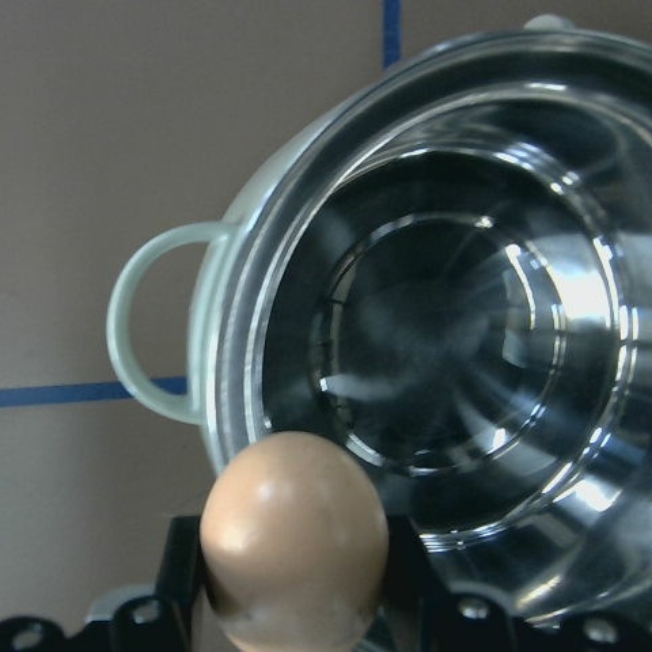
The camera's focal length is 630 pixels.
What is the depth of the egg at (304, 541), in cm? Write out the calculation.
True size ≈ 4.2 cm
Edges: (201, 541), (387, 541)
Apparent size = 387 - 201 = 186 px
Depth = focal length · true size / apparent size = 630 · 4.2 / 186 = 14.2 cm
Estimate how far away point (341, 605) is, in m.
0.134
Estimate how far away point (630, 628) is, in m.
0.103
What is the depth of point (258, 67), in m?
0.334
